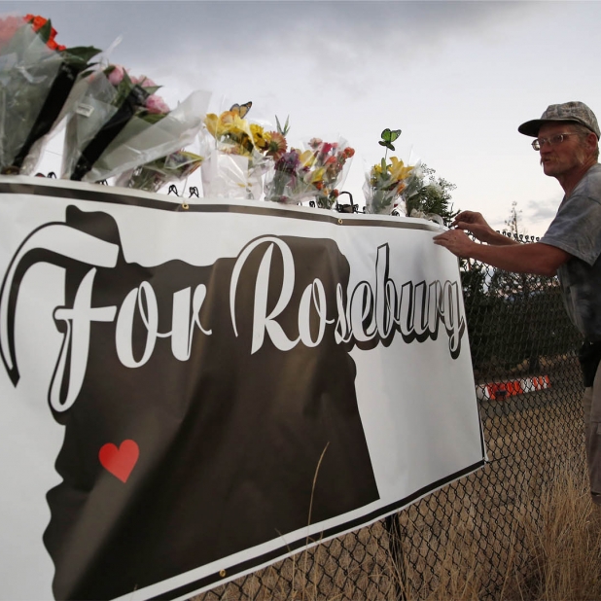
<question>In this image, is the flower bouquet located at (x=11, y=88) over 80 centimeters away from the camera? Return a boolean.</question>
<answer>True</answer>
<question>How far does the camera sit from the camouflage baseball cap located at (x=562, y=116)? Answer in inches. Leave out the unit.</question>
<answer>91.3</answer>
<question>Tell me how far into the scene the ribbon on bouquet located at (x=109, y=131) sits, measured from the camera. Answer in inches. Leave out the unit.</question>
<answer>64.4</answer>
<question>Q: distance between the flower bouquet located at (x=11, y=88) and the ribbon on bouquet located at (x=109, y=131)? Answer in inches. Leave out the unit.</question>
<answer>9.3</answer>
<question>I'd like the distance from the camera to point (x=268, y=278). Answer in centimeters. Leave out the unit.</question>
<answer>194.4</answer>
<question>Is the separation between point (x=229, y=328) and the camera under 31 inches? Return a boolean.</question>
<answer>False</answer>
